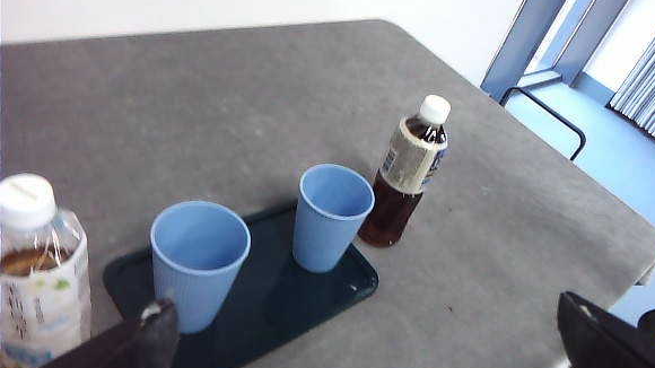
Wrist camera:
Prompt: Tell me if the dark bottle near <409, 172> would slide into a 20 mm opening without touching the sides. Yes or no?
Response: No.

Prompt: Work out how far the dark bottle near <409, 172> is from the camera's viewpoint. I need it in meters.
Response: 0.58 m.

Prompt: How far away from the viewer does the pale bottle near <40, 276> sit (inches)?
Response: 12 in.

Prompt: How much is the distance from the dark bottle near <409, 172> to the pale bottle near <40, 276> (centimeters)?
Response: 36 cm.

